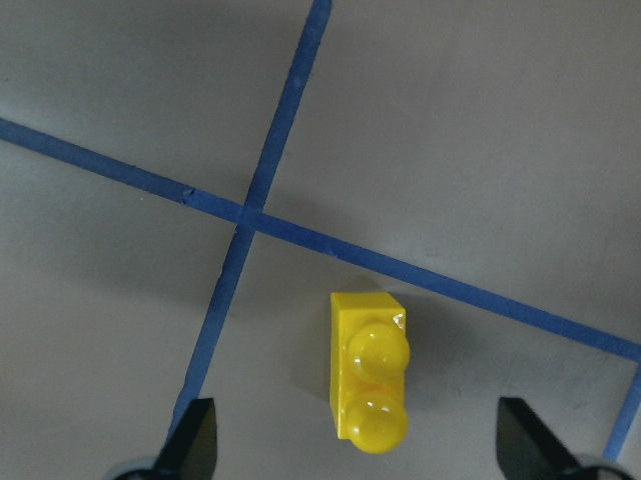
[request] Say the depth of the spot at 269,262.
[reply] Around 24.4 cm.
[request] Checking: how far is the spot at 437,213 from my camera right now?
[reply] Around 24.8 cm.
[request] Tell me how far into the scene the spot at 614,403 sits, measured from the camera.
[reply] Around 26.5 cm.
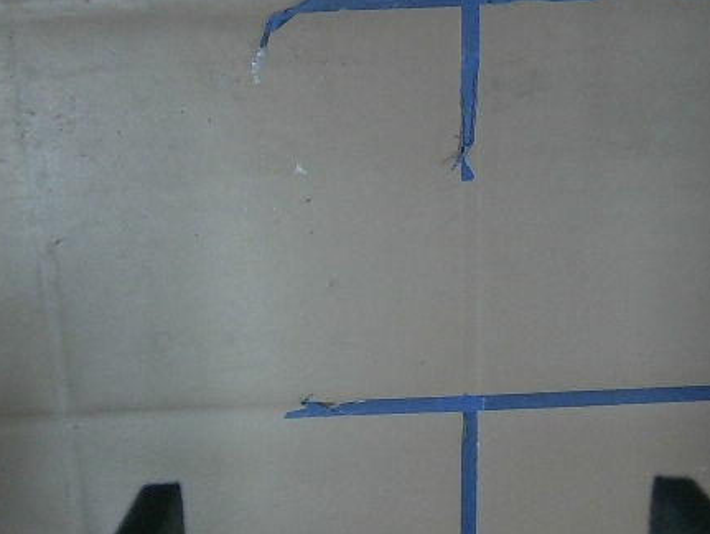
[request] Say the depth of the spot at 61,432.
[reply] Around 48.0 cm.
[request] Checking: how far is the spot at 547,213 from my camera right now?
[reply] Around 44.8 cm.
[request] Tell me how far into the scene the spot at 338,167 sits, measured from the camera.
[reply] Around 43.8 cm.
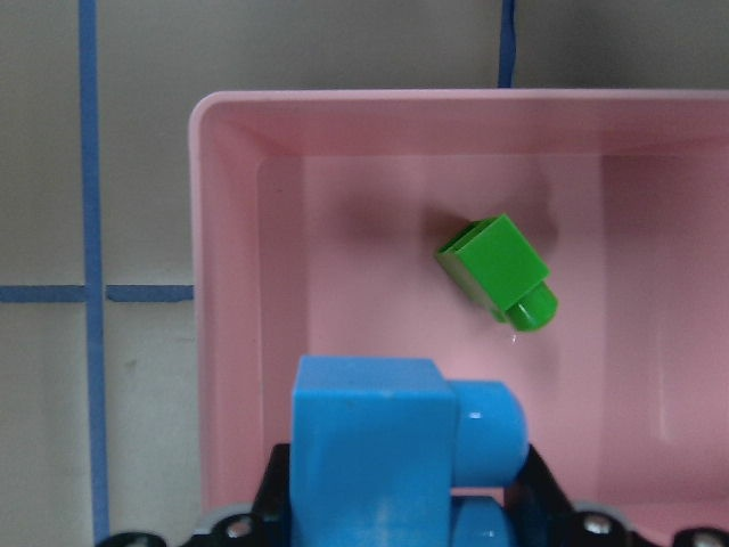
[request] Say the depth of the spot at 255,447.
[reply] Around 30.9 cm.
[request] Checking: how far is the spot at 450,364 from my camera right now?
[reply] Around 32.6 cm.
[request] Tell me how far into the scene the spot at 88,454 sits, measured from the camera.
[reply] Around 32.4 cm.
